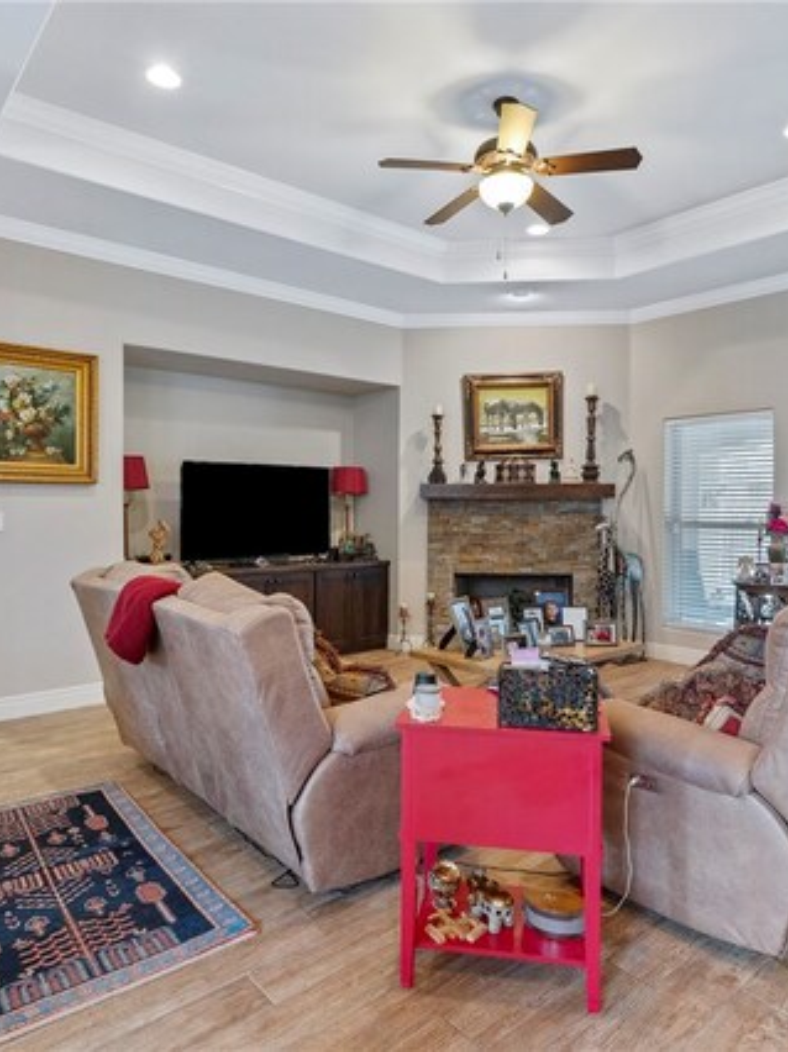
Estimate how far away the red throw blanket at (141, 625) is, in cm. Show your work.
Edges: (157, 573), (119, 659)
Real size: about 34.6 cm
Size in the image = sqrt((157 - 119)^2 + (659 - 573)^2) = 94 px
Focal length: about 700 px
Depth = focal length * real size / size in the image = 700 * 34.6 / 94 = 257.7 cm
